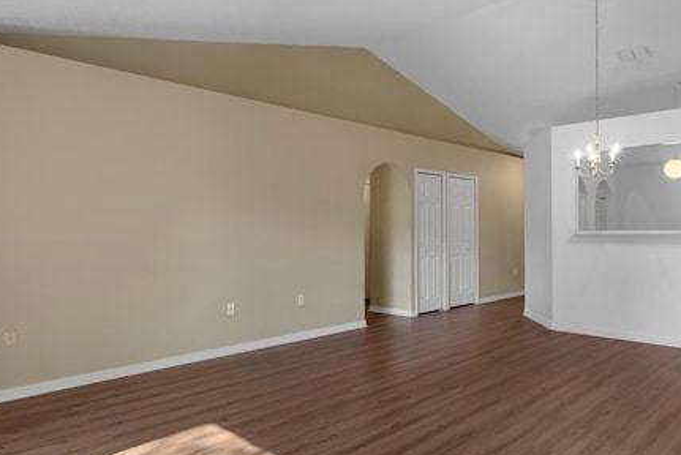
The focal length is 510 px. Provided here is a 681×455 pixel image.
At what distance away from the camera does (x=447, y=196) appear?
7.75 meters

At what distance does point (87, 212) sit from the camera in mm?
4502

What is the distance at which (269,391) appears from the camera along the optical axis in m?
4.06

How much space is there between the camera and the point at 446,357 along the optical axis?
484 centimetres

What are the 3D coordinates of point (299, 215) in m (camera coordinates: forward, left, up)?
(6.00, 0.45, 0.14)

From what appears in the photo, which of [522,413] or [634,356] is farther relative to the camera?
[634,356]

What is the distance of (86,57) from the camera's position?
15.1ft

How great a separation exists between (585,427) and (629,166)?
830cm

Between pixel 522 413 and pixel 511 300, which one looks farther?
pixel 511 300

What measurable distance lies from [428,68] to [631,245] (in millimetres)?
3234

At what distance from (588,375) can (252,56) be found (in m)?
4.32

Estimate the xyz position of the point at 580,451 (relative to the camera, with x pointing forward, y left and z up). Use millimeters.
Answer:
(2657, -1331, -1239)

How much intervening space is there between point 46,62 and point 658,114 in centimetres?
569

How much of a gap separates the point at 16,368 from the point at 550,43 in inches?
227

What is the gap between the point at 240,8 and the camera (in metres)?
4.00

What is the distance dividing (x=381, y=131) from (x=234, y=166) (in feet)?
7.47

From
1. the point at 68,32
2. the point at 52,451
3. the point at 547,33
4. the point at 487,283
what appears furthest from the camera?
the point at 487,283

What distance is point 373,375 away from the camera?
436 cm

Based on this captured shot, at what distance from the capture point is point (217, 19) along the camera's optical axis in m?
4.23

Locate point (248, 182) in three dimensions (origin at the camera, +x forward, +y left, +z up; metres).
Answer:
(5.55, 0.94, 0.48)

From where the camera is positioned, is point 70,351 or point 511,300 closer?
point 70,351

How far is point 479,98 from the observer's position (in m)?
6.92

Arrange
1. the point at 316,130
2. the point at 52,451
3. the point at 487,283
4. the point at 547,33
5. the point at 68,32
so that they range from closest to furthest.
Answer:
the point at 52,451
the point at 68,32
the point at 547,33
the point at 316,130
the point at 487,283
